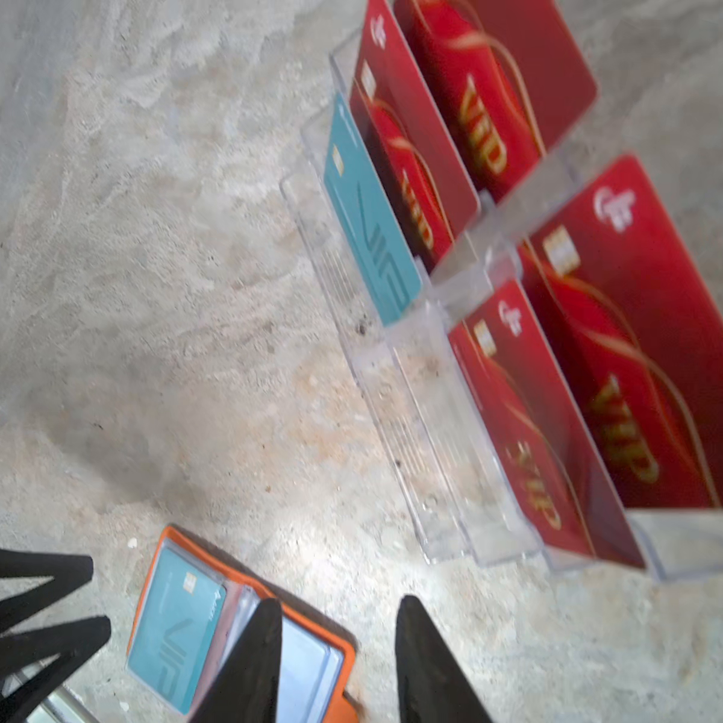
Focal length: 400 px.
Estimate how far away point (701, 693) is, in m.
0.181
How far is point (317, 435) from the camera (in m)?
0.244
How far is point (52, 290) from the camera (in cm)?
32.1
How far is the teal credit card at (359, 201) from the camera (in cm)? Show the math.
Physical span ≈ 8.6 cm
Endpoints: (330, 131), (405, 310)
Apparent span = √((405 - 330)² + (310 - 131)²) = 194 px
Distance = focal length · physical span / apparent span = 400 · 8.6 / 194 = 17.7 cm
